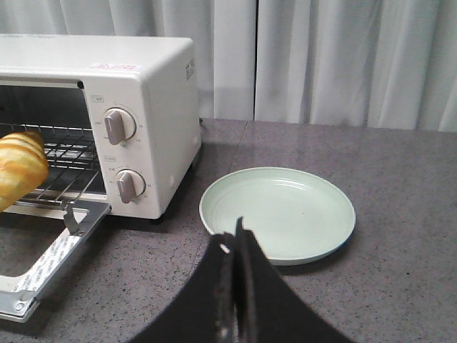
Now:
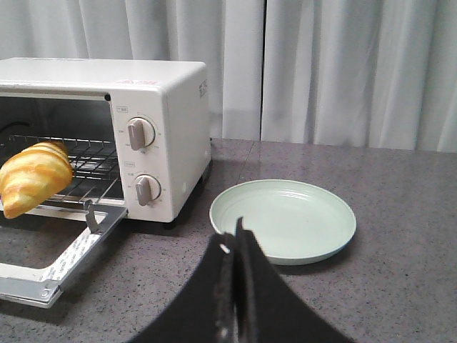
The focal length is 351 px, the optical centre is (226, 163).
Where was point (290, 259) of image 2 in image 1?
[285, 260]
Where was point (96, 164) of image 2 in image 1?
[77, 153]
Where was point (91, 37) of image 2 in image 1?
[69, 8]
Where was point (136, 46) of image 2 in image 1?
[118, 18]
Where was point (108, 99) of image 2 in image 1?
[81, 87]
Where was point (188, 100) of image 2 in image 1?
[173, 84]
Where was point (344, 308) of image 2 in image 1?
[342, 313]
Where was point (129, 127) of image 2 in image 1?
[106, 119]
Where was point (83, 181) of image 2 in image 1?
[65, 171]
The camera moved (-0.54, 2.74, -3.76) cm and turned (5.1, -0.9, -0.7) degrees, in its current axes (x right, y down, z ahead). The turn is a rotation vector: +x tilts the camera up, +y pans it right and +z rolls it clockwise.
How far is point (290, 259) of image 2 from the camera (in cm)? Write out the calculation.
Same point in image 1: (285, 260)
Lens distortion: small
Without the rotation = (285, 260) rotated by (-5.1, 0.9, 0.7) degrees = (291, 296)
Parallax in y = 296 - 259 = 37 px
Pixels from centre = 296 - 163 = 133 px
Depth = (focal length * move down - pixels from centre * move ahead) / parallax = (351 * 2.74 - 133 * (-3.76)) / 37 = (961.74 - (-500.08)) / 37 = 1461.82 / 37 = 39.5 cm
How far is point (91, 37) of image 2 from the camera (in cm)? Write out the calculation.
Same point in image 1: (69, 8)
Lens distortion: small
Without the rotation = (69, 8) rotated by (-5.1, 0.9, 0.7) degrees = (82, 43)
Parallax in x = 82 - 91 = -9 px, too small to triangulate
Estimated depth ~ 79.0 cm
